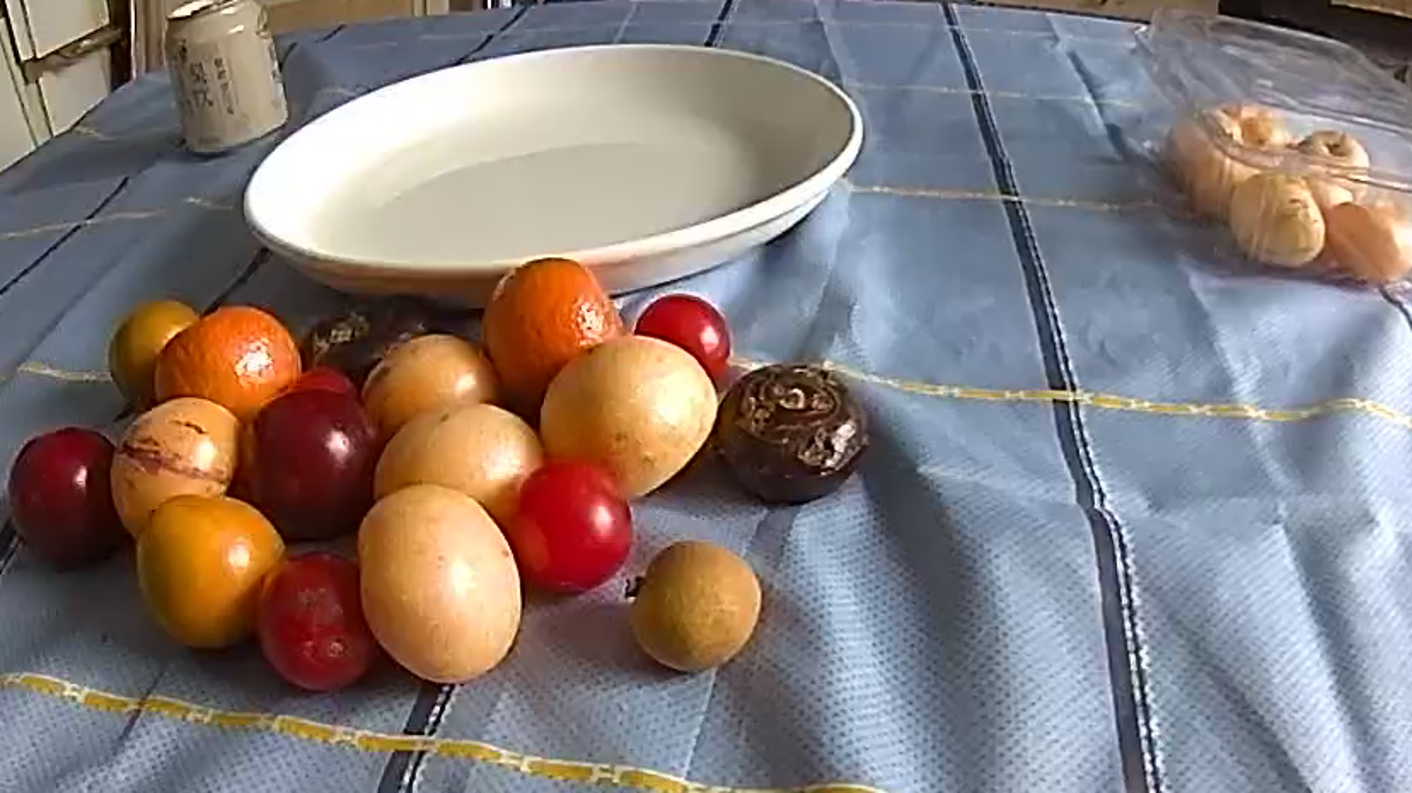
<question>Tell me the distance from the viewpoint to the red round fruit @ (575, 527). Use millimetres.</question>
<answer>The camera sees the red round fruit @ (575, 527) at a depth of 249 mm.</answer>
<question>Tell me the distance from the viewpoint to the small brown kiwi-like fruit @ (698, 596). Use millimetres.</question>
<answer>The camera sees the small brown kiwi-like fruit @ (698, 596) at a depth of 230 mm.</answer>
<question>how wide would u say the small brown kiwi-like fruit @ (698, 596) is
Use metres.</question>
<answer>Side to side, the width of the small brown kiwi-like fruit @ (698, 596) is about 0.028 m.</answer>
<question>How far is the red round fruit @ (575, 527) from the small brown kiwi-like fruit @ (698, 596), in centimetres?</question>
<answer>A straight line from the red round fruit @ (575, 527) to the small brown kiwi-like fruit @ (698, 596) would be 3.7 cm long.</answer>
